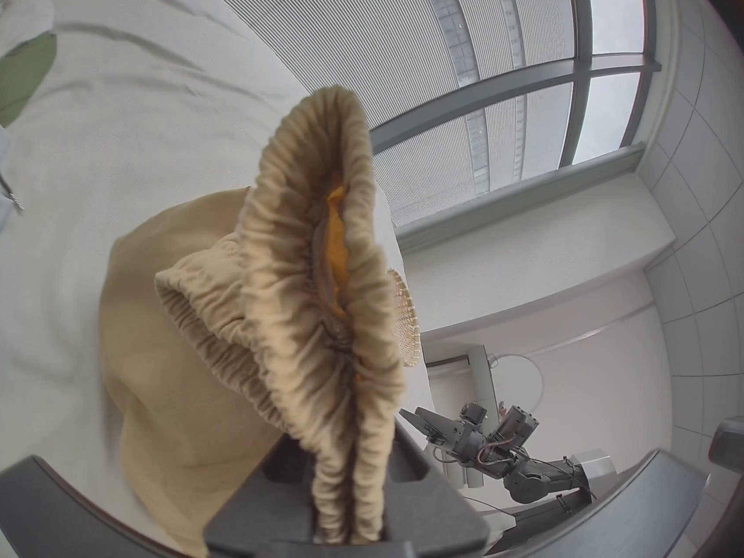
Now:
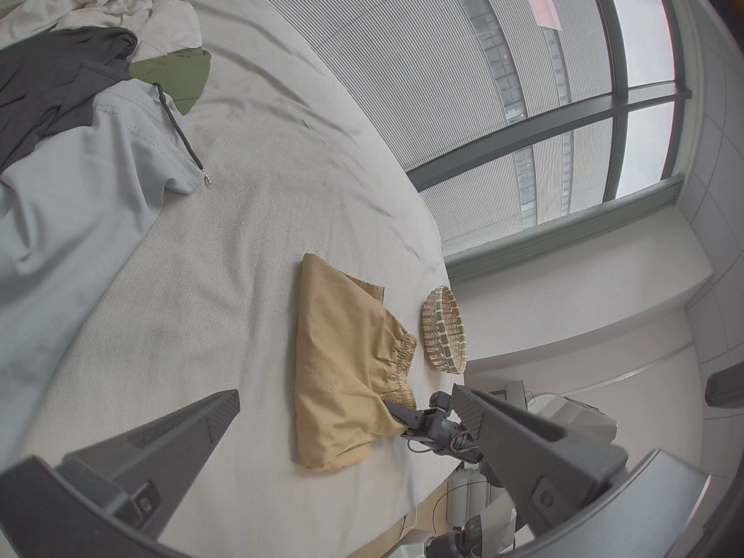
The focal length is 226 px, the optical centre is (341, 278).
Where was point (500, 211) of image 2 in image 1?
[452, 178]
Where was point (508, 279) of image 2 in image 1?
[463, 247]
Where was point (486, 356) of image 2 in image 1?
[444, 325]
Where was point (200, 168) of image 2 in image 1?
[8, 195]
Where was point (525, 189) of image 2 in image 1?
[477, 155]
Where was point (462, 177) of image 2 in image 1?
[410, 143]
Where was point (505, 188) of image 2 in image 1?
[457, 154]
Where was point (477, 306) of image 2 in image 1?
[433, 275]
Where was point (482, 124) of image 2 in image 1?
[430, 86]
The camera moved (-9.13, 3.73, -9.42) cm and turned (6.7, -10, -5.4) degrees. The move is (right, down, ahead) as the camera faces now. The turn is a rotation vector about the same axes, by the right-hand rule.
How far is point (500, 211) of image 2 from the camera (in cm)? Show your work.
Same point in image 1: (452, 178)
Lens distortion: too large to triangulate
Estimated depth ≈ 146.6 cm
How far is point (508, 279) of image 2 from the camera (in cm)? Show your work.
Same point in image 1: (463, 247)
Lens distortion: too large to triangulate
Estimated depth ≈ 171.4 cm
